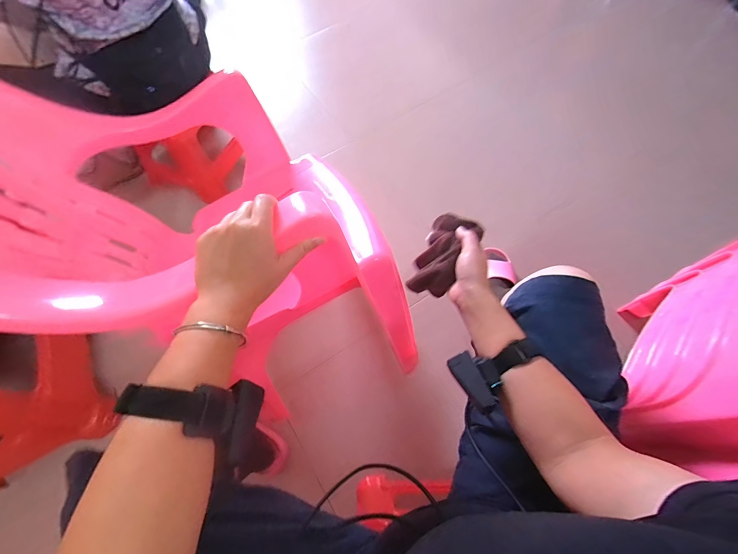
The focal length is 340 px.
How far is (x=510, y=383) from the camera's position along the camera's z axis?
15.20 inches

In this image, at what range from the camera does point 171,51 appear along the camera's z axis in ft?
2.604

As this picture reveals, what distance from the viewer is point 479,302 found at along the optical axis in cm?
44.0

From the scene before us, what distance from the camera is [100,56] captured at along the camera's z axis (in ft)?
2.403

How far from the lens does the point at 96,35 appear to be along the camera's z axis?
2.262ft

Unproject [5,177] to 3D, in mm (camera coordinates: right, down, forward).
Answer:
(-491, -134, 462)

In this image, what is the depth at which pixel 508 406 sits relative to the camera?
0.386 metres

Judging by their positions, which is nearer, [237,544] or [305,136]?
[237,544]

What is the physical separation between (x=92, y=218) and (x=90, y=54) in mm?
448

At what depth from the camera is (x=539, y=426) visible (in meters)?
0.364

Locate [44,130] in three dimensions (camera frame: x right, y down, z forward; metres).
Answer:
(-0.498, -0.224, 0.525)

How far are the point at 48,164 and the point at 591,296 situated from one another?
78.9 centimetres

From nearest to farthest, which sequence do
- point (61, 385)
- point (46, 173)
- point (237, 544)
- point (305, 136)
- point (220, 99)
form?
point (237, 544) → point (46, 173) → point (220, 99) → point (61, 385) → point (305, 136)

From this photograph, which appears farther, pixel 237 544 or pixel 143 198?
pixel 143 198

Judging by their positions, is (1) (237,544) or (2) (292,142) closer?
(1) (237,544)

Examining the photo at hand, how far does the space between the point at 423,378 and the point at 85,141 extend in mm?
787

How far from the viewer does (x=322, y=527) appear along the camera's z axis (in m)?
0.416

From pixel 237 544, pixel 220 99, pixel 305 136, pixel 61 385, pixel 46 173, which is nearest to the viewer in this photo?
pixel 237 544

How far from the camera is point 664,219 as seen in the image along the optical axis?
1.839ft

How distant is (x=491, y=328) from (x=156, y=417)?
0.358 metres

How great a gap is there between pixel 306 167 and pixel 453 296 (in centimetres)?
45.8

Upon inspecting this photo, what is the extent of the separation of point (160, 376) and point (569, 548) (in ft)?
1.001

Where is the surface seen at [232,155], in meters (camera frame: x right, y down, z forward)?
(-0.421, -0.372, 1.054)
